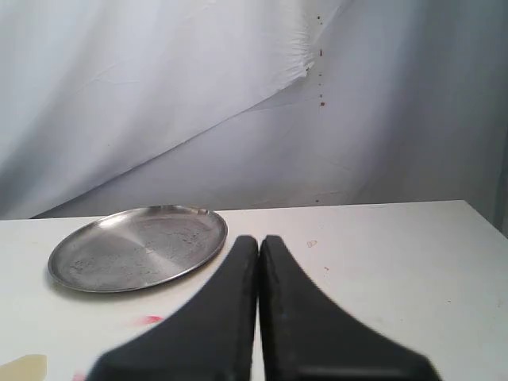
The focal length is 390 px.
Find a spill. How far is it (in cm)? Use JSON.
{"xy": [24, 369], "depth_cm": 40.1}
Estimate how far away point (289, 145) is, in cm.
99.7
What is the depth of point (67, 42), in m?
0.874
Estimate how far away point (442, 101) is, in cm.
94.4
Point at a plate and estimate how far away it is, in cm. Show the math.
Pixel: (139, 248)
Opposite edges: (49, 271), (226, 226)
Span in the image = sqrt((226 - 49)^2 + (271 - 226)^2) = 183 px
Actual span: about 26.7 cm
Distance from the camera = focal length * actual span / span in the image = 390 * 26.7 / 183 = 56.9 cm
